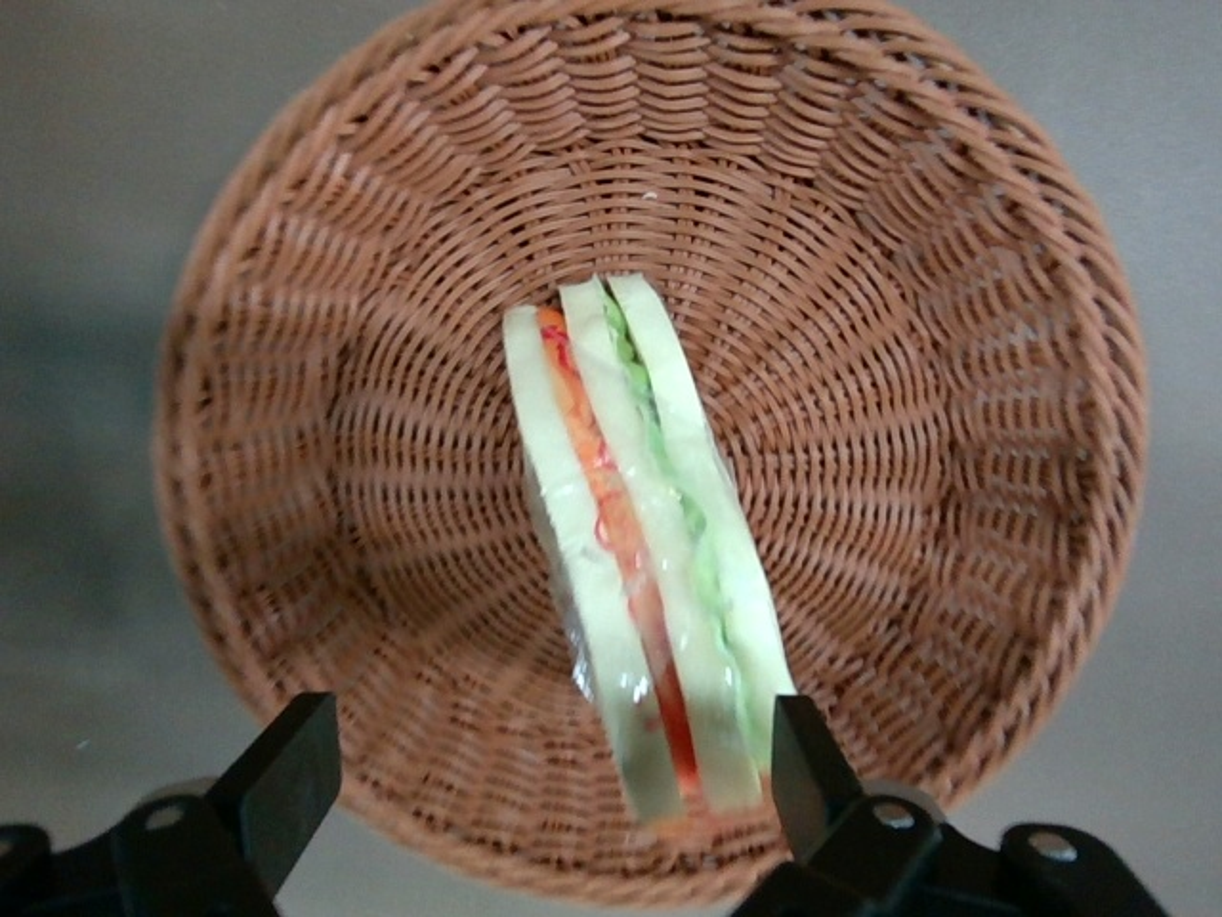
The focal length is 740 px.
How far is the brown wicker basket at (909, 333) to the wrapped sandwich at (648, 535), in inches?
approximately 5.0 inches
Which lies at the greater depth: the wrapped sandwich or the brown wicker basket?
the brown wicker basket
